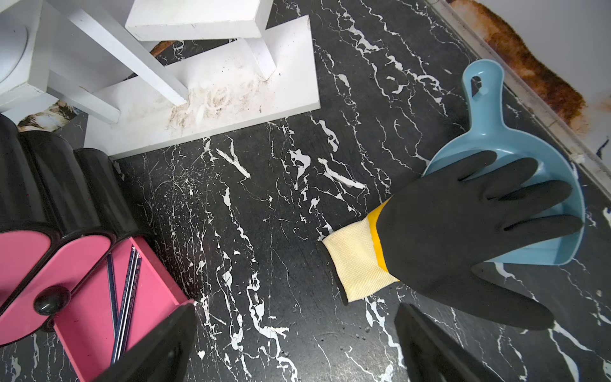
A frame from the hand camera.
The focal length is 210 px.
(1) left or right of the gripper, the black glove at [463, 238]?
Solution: right
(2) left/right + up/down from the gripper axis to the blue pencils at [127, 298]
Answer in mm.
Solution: left: 256 millimeters, down: 186 millimeters
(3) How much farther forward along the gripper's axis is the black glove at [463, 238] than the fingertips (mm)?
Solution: around 113 millimeters
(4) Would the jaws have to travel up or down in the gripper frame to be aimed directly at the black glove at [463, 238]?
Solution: down
